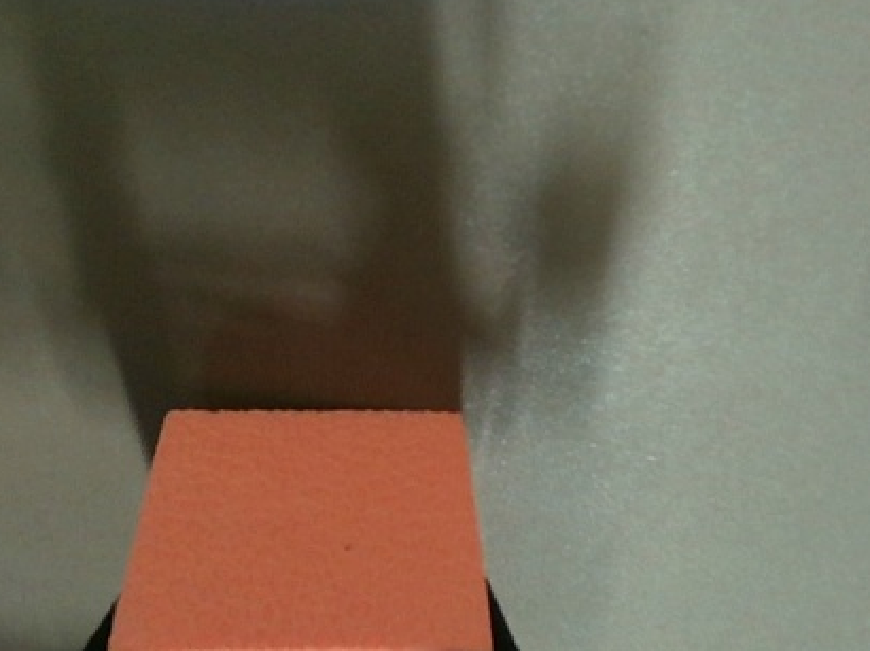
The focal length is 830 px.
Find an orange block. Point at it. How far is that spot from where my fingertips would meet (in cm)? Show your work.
Where the fingertips would meet: at (313, 640), depth ≈ 16.4 cm
Orange block: at (300, 647), depth ≈ 11.6 cm
Forward = object depth - fingertip depth = 11.6 - 16.4 = -4.8 cm
Right of the fingertips ≈ 0.1 cm
Down from the fingertips ≈ -1.7 cm
Straight-line distance = sqrt(forward^2 + right^2 + down^2) = sqrt((-4.8)^2 + 0.1^2 + (-1.7)^2) = 5.1 cm
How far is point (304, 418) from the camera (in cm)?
15.8
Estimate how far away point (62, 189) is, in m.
0.149
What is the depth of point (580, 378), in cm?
15.8
